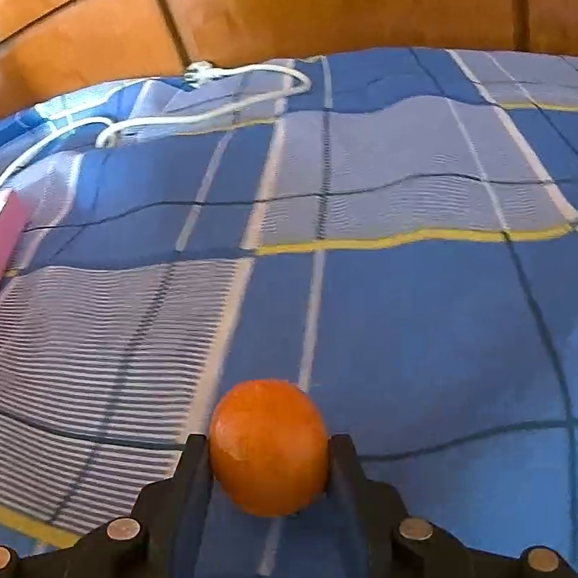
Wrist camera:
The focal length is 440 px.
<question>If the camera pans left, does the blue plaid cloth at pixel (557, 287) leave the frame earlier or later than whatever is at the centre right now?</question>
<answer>Earlier</answer>
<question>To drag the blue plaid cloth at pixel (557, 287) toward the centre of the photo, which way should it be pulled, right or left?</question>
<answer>Left</answer>
